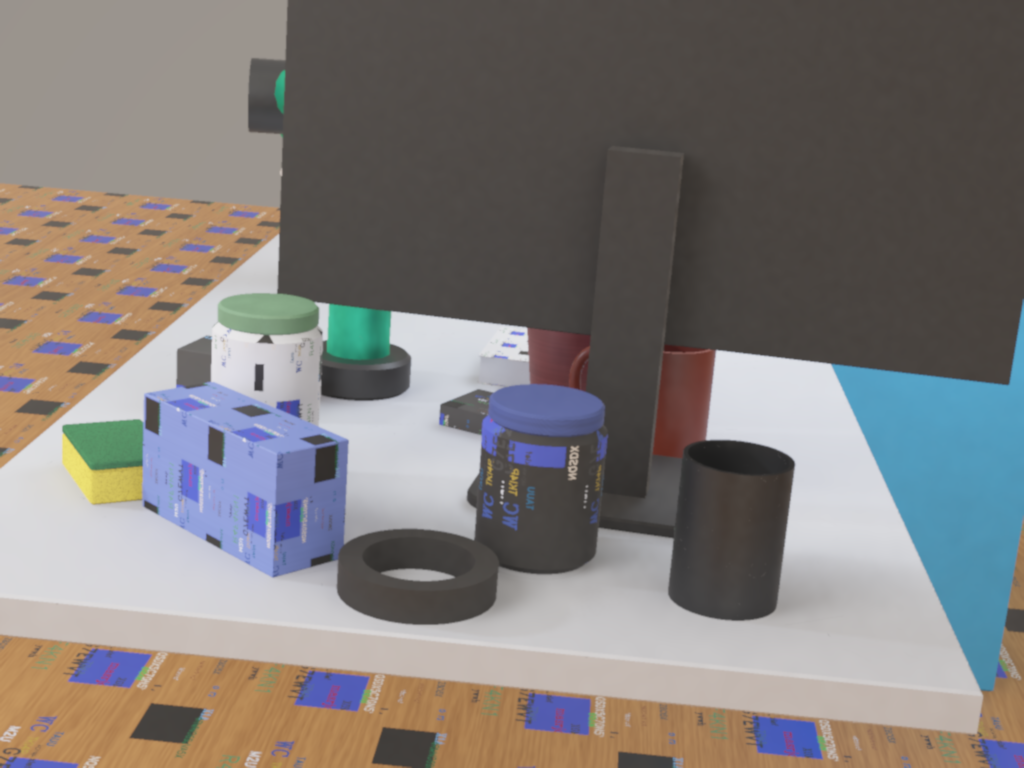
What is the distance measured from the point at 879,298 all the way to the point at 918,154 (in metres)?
0.112

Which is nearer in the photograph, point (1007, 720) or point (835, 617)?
point (835, 617)

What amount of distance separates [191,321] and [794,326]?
0.750 m

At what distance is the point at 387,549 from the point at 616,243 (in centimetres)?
29.7

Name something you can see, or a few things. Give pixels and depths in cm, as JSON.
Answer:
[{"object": "mug", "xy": [730, 529], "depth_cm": 105.5}, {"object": "box", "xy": [245, 477], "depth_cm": 108.9}]

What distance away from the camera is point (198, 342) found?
4.743 ft

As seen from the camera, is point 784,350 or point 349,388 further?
point 349,388

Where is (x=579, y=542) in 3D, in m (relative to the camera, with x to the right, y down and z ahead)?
(0.047, 0.111, 1.123)

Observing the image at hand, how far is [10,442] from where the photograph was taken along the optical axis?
10.391ft

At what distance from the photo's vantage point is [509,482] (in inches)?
43.56

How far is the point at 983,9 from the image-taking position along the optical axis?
3.765 ft

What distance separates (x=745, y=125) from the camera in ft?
3.938

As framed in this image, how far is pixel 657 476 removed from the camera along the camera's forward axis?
4.321 feet

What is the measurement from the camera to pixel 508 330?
5.500 ft

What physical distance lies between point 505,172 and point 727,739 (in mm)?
1205

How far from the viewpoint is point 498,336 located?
1649 mm

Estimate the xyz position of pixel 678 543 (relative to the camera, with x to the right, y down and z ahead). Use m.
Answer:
(0.113, 0.108, 1.086)

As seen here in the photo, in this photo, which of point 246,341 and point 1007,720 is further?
point 1007,720
